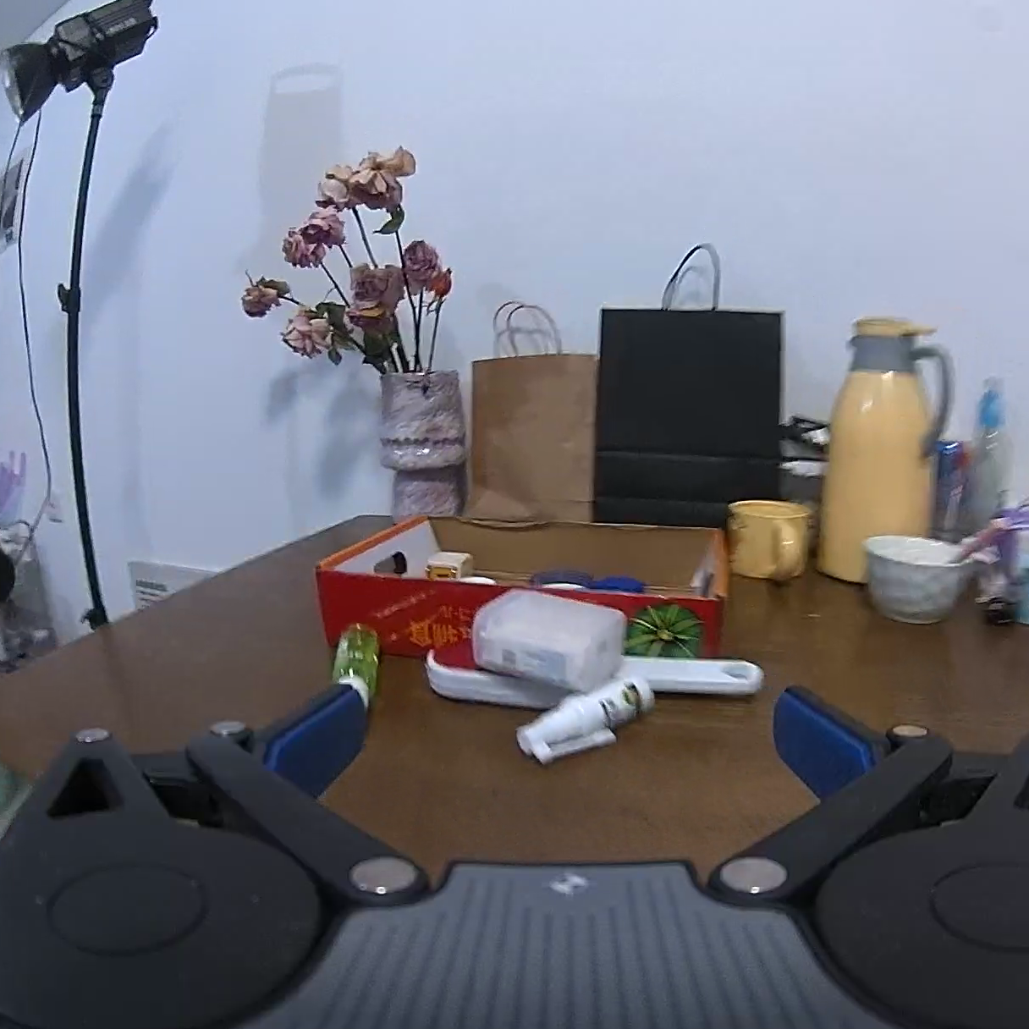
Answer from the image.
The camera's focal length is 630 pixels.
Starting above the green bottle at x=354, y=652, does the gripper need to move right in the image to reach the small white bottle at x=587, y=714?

Yes

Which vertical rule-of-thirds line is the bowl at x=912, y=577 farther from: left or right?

Left

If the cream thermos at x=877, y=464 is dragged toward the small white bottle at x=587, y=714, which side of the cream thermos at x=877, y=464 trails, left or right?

Right

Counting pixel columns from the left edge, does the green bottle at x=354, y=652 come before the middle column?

Yes

